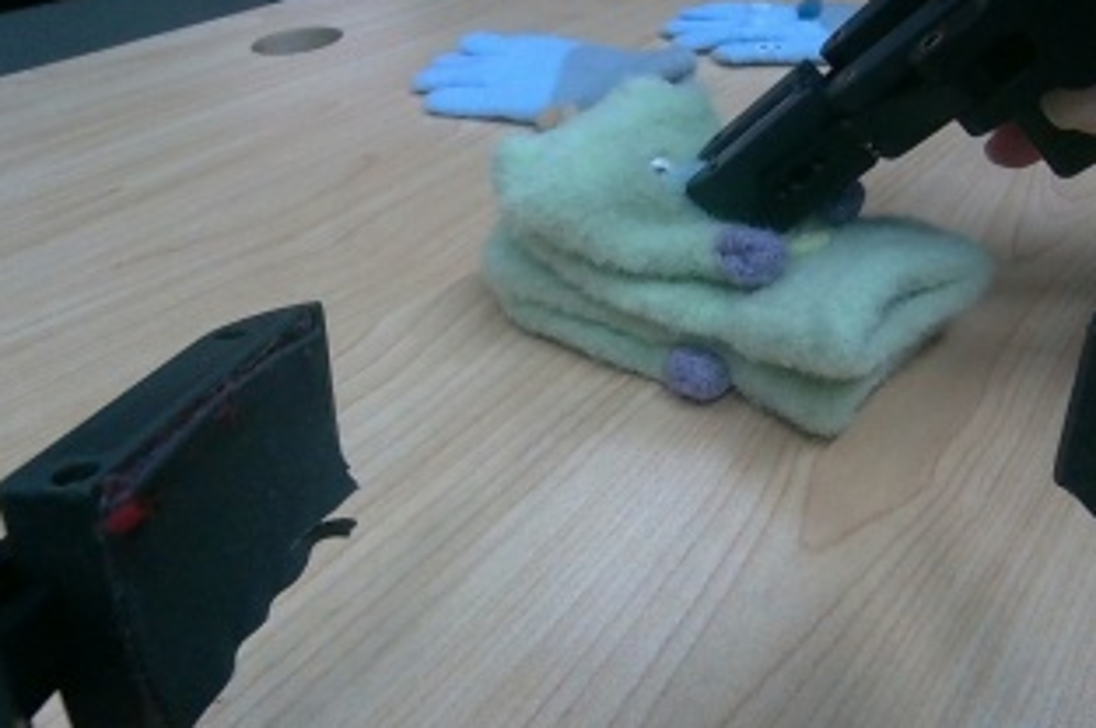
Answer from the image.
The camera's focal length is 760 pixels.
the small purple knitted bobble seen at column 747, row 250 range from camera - 166 mm
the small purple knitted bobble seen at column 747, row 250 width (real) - 15 mm
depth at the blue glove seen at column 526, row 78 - 329 mm
